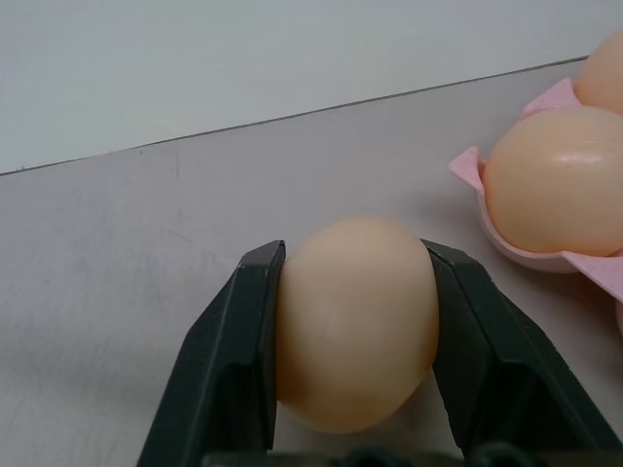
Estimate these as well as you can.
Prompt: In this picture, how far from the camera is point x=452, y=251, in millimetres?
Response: Depth: 92 millimetres.

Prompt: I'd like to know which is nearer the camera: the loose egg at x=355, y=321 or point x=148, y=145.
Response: The loose egg at x=355, y=321 is the nearer one.

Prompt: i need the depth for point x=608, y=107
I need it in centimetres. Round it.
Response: Close to 11 centimetres.

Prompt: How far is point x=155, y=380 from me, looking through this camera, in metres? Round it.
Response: 0.10 metres, roughly.

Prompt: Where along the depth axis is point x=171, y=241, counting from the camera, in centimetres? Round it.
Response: Around 12 centimetres.

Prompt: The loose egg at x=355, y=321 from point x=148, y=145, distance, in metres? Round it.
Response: approx 0.11 metres

